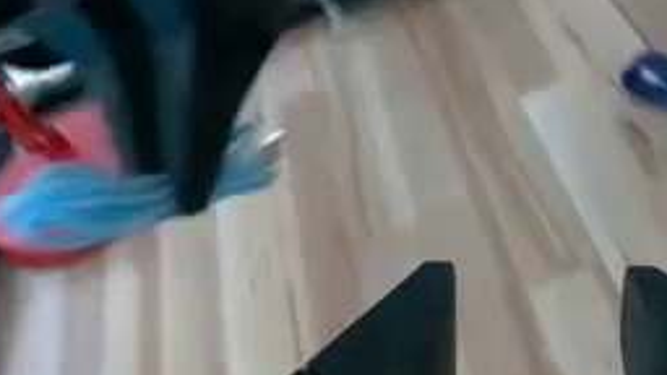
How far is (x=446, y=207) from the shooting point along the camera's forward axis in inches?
20.60

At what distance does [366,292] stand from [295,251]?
0.07 meters

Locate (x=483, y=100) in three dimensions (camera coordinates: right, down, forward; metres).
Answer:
(0.103, -0.060, 0.571)

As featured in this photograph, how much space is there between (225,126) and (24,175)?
449mm

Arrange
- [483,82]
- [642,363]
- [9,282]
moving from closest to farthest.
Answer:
1. [642,363]
2. [483,82]
3. [9,282]

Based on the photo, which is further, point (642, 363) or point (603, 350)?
point (603, 350)

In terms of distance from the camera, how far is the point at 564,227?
0.47 m

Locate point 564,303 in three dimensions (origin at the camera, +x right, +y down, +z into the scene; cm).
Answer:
(12.3, 6.2, 43.9)

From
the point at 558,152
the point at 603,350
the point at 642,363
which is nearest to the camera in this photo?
the point at 642,363

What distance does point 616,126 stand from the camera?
501mm

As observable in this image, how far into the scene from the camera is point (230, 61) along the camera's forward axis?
305 mm

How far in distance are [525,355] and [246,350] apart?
0.582ft

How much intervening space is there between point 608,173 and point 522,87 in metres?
0.11

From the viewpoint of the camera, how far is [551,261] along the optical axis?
46.0cm

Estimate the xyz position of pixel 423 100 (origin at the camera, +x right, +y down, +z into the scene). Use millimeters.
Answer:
(65, -62, 600)

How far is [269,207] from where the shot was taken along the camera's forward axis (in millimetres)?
600

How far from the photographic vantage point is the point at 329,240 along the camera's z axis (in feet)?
1.81

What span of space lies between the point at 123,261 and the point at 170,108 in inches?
14.20

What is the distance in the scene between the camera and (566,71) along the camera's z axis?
0.55 meters

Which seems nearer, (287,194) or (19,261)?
(287,194)

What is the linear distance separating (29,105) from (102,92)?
1.787ft

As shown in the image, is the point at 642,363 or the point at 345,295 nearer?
the point at 642,363

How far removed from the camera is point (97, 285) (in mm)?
631
